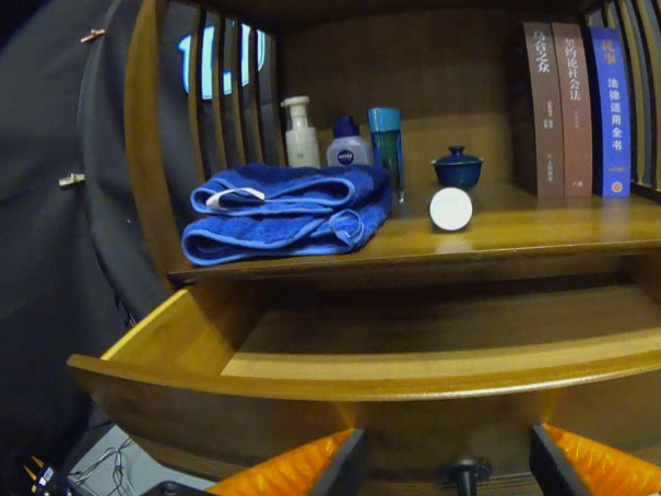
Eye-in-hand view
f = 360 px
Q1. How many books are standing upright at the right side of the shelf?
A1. There are three books standing there.

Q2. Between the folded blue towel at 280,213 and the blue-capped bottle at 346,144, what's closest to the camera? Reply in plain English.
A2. It looks like the folded blue towel is nearer.

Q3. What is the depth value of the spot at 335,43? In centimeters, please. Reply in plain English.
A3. 52.7 centimetres, roughly.

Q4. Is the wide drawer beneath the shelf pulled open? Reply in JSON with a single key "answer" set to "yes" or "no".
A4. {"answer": "yes"}

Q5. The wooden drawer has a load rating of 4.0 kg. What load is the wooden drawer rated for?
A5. 4.0 kg

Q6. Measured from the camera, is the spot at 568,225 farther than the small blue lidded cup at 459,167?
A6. nope

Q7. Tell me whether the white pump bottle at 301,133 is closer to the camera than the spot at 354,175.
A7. nope

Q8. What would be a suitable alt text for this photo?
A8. A wooden shelf holding towels, toiletries, a lidded cup and books above an open, empty drawer.

